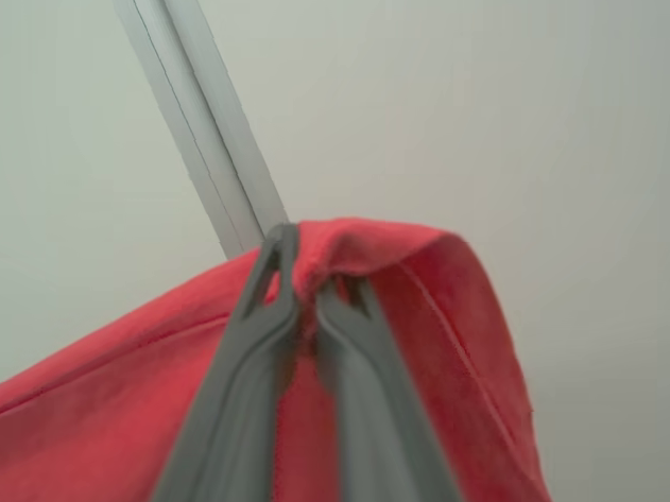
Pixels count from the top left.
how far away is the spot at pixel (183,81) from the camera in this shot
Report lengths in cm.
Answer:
~39.6 centimetres.
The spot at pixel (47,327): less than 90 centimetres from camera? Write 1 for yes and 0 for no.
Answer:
1
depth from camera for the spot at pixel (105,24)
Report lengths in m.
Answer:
~0.403 metres.
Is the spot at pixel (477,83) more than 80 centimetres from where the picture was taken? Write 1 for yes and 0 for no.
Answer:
0
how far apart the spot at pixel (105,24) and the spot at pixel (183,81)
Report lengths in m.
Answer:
~0.085 metres.
